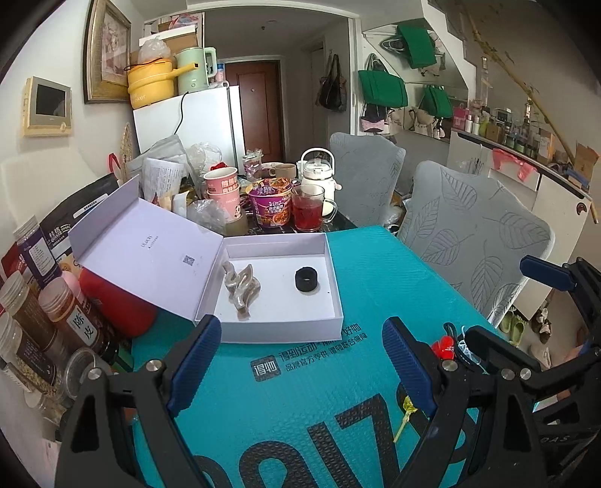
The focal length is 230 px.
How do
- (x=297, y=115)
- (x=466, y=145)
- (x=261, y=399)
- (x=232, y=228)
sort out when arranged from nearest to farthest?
(x=261, y=399)
(x=232, y=228)
(x=466, y=145)
(x=297, y=115)

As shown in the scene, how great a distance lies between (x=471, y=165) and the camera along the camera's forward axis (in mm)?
1176

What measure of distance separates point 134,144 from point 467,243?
132.5cm

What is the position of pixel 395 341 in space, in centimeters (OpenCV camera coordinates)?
(4.4, 3.9, 9.3)

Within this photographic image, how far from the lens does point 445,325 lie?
0.991ft

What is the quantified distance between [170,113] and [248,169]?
47.4cm

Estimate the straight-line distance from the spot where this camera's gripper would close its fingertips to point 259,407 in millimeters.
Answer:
217

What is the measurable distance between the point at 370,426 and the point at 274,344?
191 mm

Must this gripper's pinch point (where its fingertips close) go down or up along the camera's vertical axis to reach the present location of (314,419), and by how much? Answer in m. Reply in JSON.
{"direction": "down", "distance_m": 0.177}

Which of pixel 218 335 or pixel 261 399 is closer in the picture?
pixel 218 335

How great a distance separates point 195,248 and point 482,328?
0.433 meters

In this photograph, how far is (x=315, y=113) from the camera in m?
2.643

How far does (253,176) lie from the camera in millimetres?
876

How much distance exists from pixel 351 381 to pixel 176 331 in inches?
11.91

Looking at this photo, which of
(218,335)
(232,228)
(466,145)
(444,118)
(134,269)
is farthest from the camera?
(444,118)

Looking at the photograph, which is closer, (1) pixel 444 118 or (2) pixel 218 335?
(2) pixel 218 335

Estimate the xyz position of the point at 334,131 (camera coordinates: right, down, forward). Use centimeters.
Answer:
(37.2, -131.5, 220.0)

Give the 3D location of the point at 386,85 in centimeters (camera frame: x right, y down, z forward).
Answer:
(72.2, -139.1, 142.9)

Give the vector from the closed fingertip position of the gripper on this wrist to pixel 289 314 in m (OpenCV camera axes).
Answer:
(-0.017, 0.069, 0.252)

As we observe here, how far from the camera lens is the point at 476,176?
0.469 metres

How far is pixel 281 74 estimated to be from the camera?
2.911 meters

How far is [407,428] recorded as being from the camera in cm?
21.1

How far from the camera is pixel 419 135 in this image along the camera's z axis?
187.6 cm

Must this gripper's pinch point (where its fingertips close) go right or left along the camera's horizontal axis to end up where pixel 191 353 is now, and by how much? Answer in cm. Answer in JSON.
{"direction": "left", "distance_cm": 4.2}

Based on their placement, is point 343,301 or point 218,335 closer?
point 218,335

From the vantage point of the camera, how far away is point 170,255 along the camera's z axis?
359mm

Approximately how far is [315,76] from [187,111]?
2.362 meters
